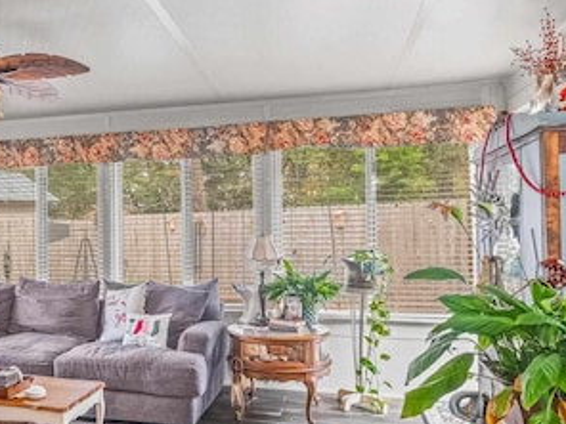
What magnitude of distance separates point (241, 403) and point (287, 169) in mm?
2087

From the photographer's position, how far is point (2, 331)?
444 centimetres

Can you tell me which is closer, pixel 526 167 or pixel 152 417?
pixel 526 167

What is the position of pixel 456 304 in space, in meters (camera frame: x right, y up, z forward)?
(0.36, -0.20, 1.31)

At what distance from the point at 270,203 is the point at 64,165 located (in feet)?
6.96

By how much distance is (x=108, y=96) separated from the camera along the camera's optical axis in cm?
460

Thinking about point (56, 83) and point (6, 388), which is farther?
point (56, 83)

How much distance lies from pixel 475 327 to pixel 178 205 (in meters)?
4.13

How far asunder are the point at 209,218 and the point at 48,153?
177 cm

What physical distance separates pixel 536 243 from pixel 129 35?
2376 mm

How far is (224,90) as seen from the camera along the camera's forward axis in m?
4.69

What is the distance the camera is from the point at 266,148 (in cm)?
500

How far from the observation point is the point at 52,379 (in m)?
3.23

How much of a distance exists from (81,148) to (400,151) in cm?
292

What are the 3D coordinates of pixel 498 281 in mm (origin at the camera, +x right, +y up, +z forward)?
(953, -330, 2828)

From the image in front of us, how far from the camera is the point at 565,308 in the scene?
135 cm

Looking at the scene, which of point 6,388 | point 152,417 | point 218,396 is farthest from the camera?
point 218,396

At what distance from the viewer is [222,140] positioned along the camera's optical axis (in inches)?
197

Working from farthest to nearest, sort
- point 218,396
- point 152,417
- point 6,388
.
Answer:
1. point 218,396
2. point 152,417
3. point 6,388

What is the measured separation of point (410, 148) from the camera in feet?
16.3

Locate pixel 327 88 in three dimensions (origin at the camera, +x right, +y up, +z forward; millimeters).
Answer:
(326, 1020, 4820)

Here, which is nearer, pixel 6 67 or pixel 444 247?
pixel 6 67

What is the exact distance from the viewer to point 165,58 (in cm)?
372
